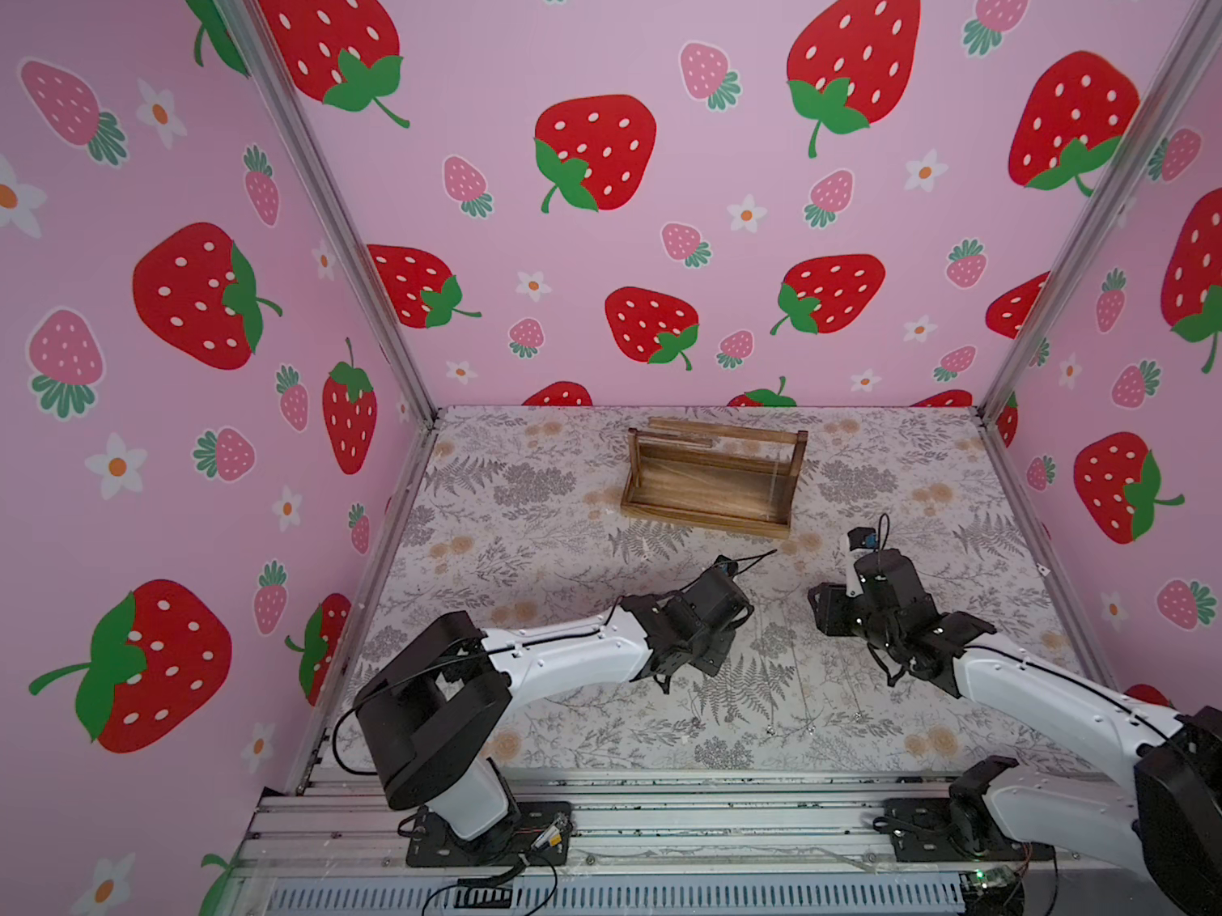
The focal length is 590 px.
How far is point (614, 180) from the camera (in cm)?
91.9
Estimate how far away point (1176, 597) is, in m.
0.803
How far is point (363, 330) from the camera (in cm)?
105.7
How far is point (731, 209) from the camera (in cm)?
95.2
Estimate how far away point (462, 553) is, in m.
1.025
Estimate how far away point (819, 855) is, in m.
0.746
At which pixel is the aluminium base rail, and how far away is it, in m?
(598, 846), 0.751 m
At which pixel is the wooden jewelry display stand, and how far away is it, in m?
(682, 470), 1.136 m
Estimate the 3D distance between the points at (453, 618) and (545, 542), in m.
0.561
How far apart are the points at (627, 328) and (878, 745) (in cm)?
81.5
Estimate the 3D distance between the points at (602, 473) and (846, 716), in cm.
59.5
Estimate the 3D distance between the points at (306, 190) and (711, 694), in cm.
95.8
